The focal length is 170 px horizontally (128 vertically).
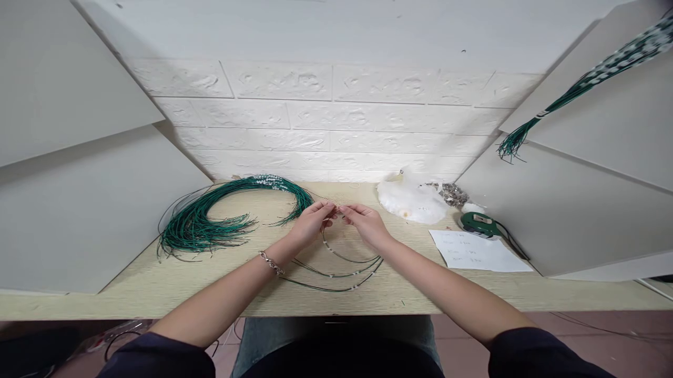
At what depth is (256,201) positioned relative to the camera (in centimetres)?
44.4

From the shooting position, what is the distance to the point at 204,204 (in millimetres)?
412

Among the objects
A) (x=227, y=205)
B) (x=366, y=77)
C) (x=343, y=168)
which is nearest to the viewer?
(x=366, y=77)

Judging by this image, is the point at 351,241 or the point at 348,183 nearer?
the point at 351,241

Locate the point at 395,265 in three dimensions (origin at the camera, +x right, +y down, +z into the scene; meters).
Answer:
(0.097, 0.161, 0.268)

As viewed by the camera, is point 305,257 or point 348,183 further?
point 348,183

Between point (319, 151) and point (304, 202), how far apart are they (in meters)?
0.185

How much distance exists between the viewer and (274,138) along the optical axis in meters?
0.414

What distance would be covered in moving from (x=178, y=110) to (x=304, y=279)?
0.519 metres

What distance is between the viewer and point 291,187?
1.514 feet

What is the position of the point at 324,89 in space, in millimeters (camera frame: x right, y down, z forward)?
(-19, -262, 327)

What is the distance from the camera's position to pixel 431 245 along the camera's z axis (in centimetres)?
35.2

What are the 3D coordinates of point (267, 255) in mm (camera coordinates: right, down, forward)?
(-100, 130, 251)

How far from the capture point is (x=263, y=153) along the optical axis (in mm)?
453

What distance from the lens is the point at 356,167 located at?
0.497 meters

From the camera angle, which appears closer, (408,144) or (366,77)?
(366,77)

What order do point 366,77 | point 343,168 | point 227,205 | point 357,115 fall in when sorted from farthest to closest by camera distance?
point 343,168 → point 227,205 → point 357,115 → point 366,77

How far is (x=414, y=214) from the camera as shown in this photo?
0.413 m

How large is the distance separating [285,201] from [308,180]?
0.124 metres

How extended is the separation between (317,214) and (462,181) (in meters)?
0.490

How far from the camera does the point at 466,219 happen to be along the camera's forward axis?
38.8cm

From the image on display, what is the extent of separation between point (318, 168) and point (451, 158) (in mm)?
379

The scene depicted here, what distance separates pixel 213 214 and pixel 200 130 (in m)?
0.266
